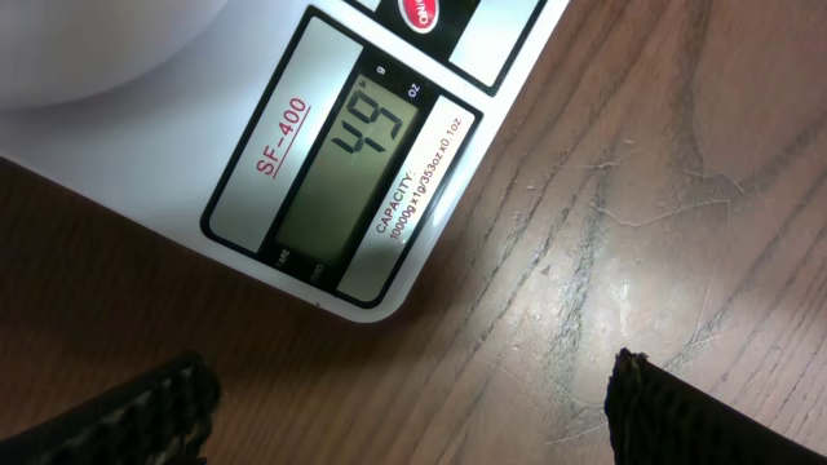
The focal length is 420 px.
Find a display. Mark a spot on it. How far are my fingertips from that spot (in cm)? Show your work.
Where the fingertips would meet: pixel (411, 381), depth ≈ 9.5 cm
Display: pixel (375, 118), depth ≈ 12.1 cm
Ahead = object depth − fingertip depth = 12.1 − 9.5 = 2.6 cm
Right of the fingertips ≈ -1.1 cm
Down from the fingertips ≈ -6.7 cm
Total distance = √(ahead² + right² + down²) = √(2.6² + (-1.1)² + (-6.7)²) = 7.3 cm
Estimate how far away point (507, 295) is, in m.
0.150
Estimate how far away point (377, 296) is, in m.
0.131
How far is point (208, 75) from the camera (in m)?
0.110
